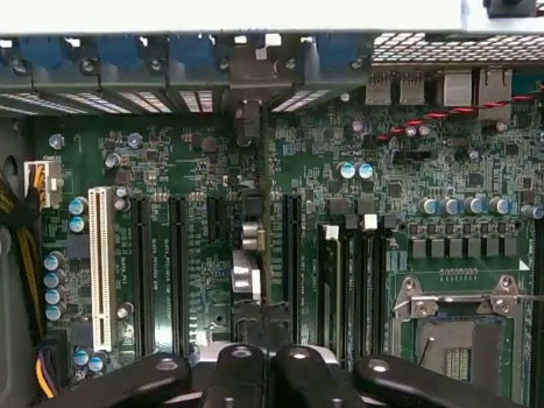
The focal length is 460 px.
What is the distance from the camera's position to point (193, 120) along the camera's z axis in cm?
24.3

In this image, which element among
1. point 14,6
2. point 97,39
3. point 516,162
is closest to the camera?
point 14,6

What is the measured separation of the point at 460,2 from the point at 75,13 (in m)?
0.083

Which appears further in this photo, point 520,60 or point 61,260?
point 61,260

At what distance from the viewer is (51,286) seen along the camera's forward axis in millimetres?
235

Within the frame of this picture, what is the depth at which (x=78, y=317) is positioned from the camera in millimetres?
245

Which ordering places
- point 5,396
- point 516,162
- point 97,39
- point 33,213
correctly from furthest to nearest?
point 516,162 > point 5,396 > point 33,213 > point 97,39

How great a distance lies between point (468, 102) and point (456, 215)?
6.6 cm

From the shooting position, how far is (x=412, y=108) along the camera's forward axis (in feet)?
0.833

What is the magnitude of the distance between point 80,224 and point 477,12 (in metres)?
0.203

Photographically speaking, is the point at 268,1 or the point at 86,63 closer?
the point at 268,1

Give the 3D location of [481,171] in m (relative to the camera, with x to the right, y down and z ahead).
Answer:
(0.116, -0.018, 0.264)

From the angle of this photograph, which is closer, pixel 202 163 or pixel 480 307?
pixel 202 163

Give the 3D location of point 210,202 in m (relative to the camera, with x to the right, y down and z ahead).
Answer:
(-0.033, -0.001, 0.243)

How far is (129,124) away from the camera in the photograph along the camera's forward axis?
23.8 cm

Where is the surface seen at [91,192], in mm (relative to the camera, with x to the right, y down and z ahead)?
(-92, -6, 227)

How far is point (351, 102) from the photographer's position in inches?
9.82

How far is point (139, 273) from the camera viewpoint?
24.5cm

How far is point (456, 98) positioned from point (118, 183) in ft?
0.582

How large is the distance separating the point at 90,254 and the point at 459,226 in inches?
7.91

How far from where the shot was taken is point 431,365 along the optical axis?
0.272 m

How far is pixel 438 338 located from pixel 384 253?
0.059m

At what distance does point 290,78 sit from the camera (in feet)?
0.455
